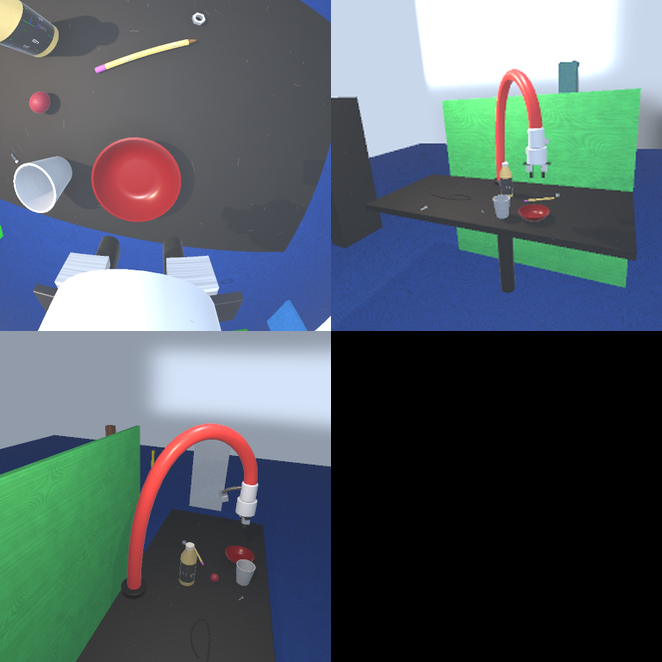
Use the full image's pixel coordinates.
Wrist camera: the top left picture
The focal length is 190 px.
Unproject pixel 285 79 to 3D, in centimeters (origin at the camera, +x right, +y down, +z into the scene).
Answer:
(19.2, -13.5, 24.7)

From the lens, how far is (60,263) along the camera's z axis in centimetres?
115.3

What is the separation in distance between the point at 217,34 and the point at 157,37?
0.282 ft

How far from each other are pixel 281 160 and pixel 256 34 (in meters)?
0.206

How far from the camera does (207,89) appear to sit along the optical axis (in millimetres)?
248

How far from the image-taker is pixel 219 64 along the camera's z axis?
0.239 metres

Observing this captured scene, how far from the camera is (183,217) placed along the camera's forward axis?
30.1cm

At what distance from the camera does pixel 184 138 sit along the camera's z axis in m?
0.266

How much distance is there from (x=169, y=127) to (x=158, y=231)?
0.168 meters

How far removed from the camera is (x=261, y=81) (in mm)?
247

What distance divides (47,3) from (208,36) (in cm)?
26.1

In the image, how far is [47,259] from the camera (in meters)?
1.142

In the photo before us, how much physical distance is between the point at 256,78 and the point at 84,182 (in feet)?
0.991

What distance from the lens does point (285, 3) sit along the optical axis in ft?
0.677

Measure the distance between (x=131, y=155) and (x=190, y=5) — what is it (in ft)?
0.782

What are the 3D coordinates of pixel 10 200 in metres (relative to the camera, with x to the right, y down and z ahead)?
(-0.290, 0.066, 0.278)

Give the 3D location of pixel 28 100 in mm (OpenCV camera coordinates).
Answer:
(-211, -102, 234)

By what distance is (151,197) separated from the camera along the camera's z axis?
280 millimetres
